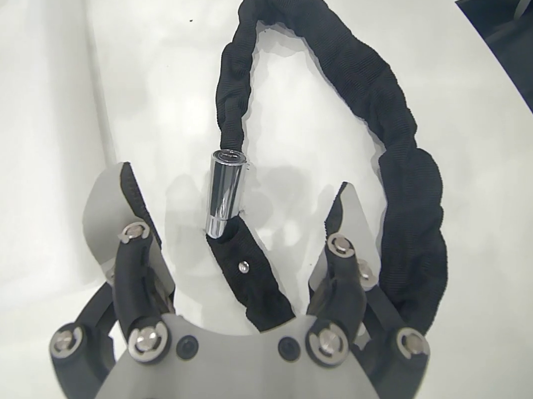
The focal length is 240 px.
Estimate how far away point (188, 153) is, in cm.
16.8
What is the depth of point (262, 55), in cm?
17.6
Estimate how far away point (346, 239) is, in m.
0.088
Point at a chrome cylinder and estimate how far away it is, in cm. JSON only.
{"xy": [228, 165], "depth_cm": 11.5}
